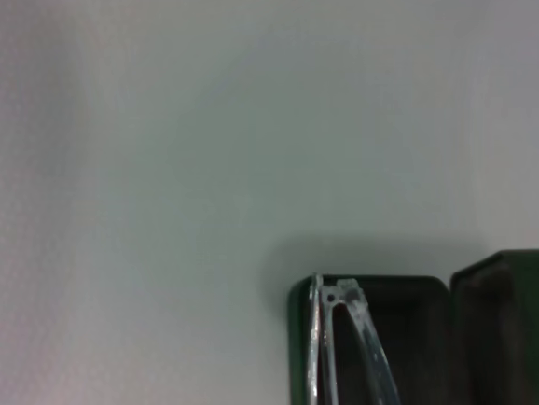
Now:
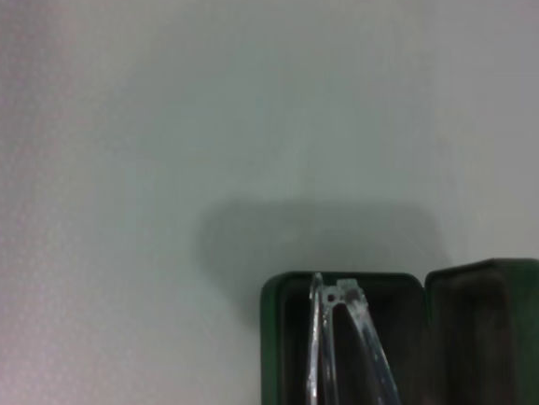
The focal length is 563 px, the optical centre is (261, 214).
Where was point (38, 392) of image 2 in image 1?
[71, 401]
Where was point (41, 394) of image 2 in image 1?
[74, 402]
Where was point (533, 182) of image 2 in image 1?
out of view
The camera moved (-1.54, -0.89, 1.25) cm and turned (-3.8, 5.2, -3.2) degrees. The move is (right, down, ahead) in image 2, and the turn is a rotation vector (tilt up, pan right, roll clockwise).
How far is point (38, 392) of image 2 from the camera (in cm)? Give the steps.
In image 1: (71, 401)
Lens distortion: small
With the camera's turn undone = (71, 401) rotated by (3.8, -5.2, 3.2) degrees = (7, 354)
Disparity in y = 354 - 392 = -38 px
Pixels from centre = 354 - 214 = 140 px
Depth = (focal length * move down - pixels from centre * move ahead) / disparity = (563 * (-0.89) - 140 * 1.25) / (-38) = (-501.07 - 175) / (-38) = -676.07 / (-38) = 17.8 cm
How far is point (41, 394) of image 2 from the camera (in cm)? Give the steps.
In image 1: (74, 402)
Lens distortion: small
With the camera's turn undone = (74, 402) rotated by (3.8, -5.2, 3.2) degrees = (10, 355)
Disparity in y = 355 - 394 = -39 px
Pixels from centre = 355 - 214 = 141 px
Depth = (focal length * move down - pixels from centre * move ahead) / disparity = (563 * (-0.89) - 141 * 1.25) / (-39) = (-501.07 - 176.25) / (-39) = -677.32 / (-39) = 17.4 cm
